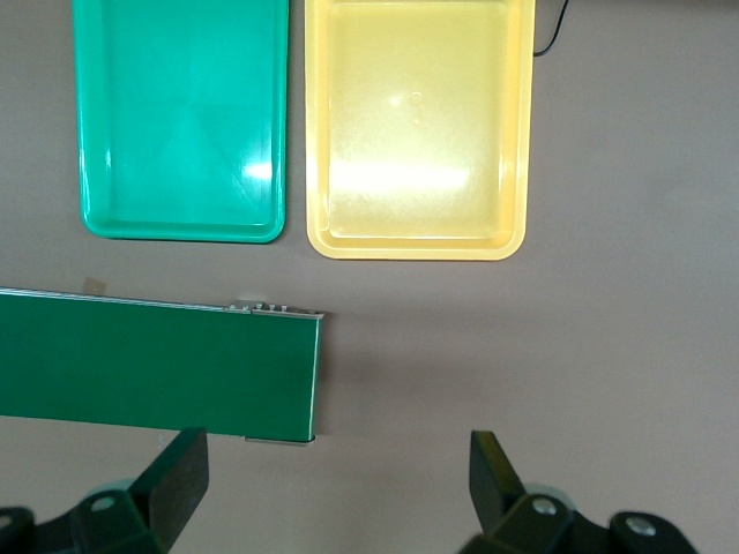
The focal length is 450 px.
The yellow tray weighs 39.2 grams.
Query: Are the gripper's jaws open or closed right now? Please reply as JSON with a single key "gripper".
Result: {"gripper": "open"}
Query: Is the camera more than 53 in away from the green tray at (x=183, y=115)?
Result: No
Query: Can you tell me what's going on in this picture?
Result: An open black gripper is over a greyish surface with a green tray, a yellow tray and part of a long dark-green conveyor belt on it.
Query: Where along the depth axis is the yellow tray at (x=416, y=128), counting from the camera? Answer in a sentence.
Result: The distance from the camera to the yellow tray at (x=416, y=128) comes out to 21.9 in.
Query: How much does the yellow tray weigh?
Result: The yellow tray weighs 39.2 grams.
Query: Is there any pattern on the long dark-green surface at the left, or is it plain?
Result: Plain, with no pattern
Query: Distance from the long dark-green conveyor belt at (x=140, y=364) to the green tray at (x=183, y=115)? Reply in plain English.
Result: Straight-line distance, the green tray at (x=183, y=115) to the long dark-green conveyor belt at (x=140, y=364): 12.2 in.
